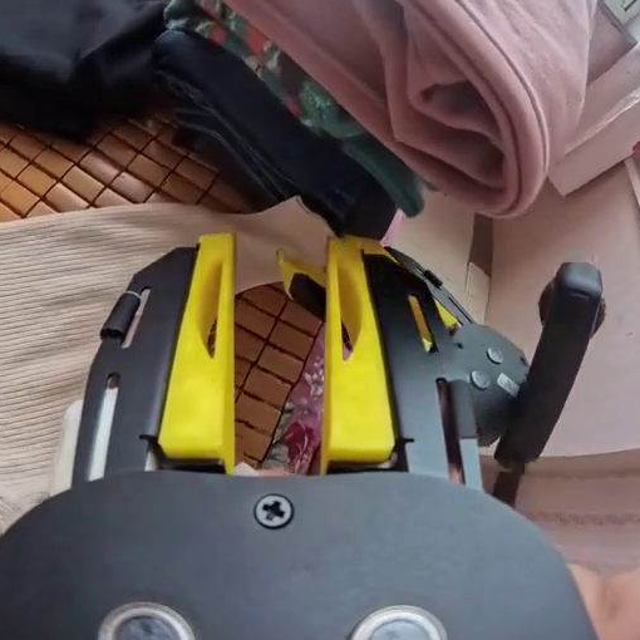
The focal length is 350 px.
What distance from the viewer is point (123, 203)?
26.3 cm

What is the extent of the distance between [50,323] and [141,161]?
16.9 cm

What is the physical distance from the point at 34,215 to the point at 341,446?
307 millimetres

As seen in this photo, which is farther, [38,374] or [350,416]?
[38,374]

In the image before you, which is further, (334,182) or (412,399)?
(334,182)

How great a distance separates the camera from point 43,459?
193 millimetres

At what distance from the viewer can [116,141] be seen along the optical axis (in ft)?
0.88

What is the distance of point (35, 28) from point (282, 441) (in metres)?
0.45

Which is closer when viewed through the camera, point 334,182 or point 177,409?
point 177,409

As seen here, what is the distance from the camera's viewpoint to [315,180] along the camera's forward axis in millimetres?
251

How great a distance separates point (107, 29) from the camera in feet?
0.69

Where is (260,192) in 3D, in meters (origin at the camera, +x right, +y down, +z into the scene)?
(-0.052, -0.109, 0.288)

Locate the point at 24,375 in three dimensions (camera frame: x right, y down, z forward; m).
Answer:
(-0.205, 0.052, 0.198)

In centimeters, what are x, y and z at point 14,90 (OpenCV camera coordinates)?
(-28.5, -19.3, 19.8)

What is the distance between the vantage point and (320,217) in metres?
0.28

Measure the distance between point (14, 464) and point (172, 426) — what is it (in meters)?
0.23

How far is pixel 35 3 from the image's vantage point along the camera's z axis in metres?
0.18

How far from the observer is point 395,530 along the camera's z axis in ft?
0.17

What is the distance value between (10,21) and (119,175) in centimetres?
21.0

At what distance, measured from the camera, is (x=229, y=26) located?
195 mm

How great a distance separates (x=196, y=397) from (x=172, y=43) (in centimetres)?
30.6
